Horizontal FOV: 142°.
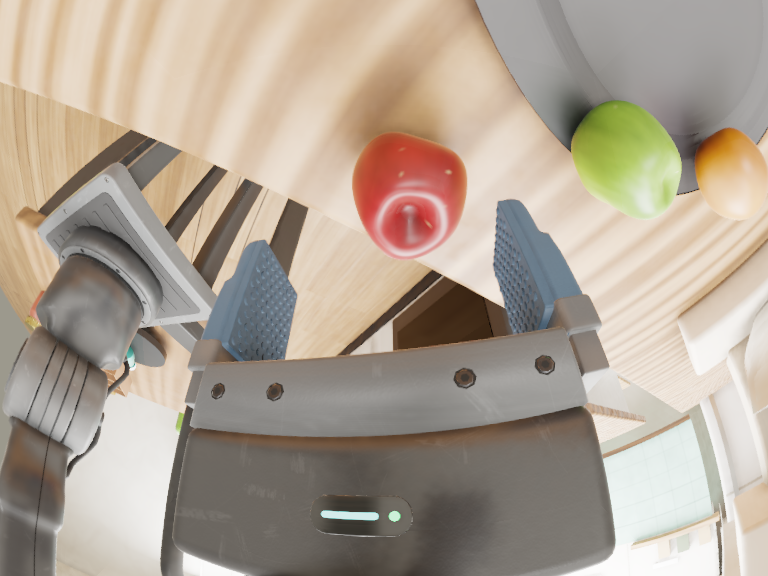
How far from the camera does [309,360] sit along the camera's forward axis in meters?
0.071

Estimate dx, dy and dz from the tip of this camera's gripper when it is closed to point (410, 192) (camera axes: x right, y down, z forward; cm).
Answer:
(1.1, -2.5, -0.4)

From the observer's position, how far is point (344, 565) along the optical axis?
39 millimetres

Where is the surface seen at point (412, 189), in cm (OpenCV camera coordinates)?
(1.2, -4.1, 12.5)

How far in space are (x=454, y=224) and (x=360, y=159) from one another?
0.056 m

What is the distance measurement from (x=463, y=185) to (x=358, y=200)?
0.050 meters

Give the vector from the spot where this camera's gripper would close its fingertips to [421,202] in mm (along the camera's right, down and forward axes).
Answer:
(16, -23, 3)

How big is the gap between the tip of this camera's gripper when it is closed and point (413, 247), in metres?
0.023

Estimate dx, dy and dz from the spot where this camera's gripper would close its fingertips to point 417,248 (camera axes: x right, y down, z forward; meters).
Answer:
(0.016, -0.004, 0.017)

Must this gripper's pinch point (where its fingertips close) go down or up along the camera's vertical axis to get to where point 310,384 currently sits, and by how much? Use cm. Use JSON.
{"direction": "down", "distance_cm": 3.7}

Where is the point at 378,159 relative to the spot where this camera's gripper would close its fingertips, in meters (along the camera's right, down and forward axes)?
(-0.003, -0.043, 0.001)

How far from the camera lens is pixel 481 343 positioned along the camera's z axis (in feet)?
0.214

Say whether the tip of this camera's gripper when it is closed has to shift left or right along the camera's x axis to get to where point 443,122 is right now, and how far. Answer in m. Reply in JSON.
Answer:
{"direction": "right", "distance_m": 0.034}

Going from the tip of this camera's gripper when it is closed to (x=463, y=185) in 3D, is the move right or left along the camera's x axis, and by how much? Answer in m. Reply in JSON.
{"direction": "right", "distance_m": 0.037}

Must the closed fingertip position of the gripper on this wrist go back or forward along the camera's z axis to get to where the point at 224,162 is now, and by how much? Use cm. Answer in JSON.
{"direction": "forward", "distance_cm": 4.2}

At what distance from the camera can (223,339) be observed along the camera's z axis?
9.0 cm

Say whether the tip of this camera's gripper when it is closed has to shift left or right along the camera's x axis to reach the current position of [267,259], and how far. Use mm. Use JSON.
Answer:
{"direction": "left", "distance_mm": 49}

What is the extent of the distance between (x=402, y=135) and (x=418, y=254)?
0.060 meters

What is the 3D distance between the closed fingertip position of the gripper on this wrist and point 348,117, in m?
0.088

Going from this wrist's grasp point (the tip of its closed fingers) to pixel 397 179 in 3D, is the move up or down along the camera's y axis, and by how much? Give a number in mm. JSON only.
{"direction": "up", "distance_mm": 31}
